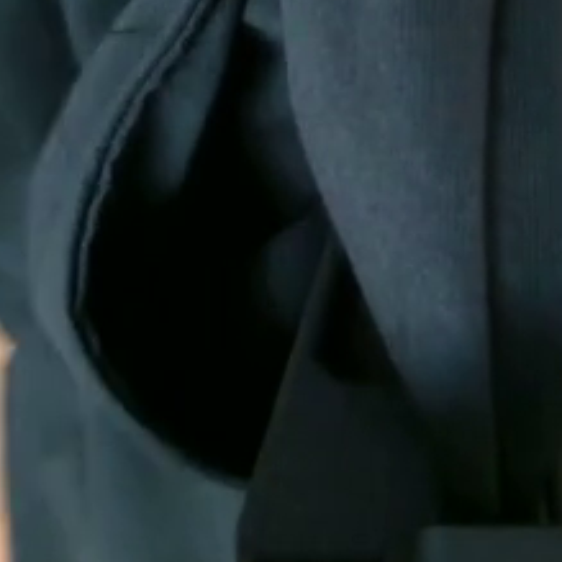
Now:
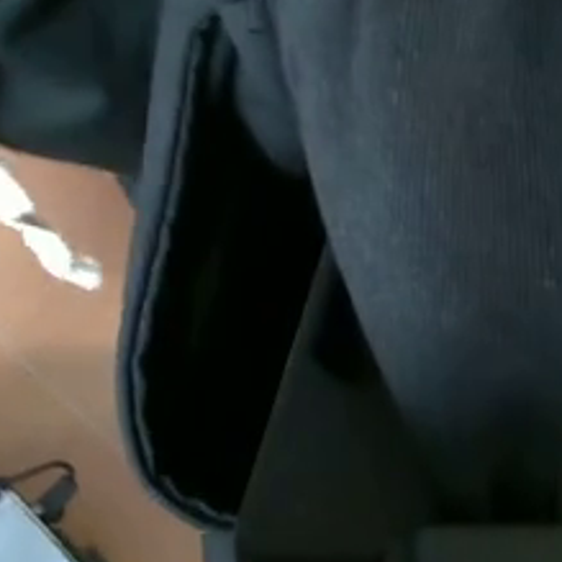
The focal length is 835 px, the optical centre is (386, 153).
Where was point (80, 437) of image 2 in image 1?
out of view
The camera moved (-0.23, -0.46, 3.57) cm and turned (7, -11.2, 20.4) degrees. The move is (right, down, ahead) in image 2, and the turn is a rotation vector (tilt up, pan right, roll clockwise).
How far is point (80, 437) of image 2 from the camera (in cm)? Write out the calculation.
Same point in image 1: out of view, so can't triangulate
Depth by eye ≈ 116.2 cm
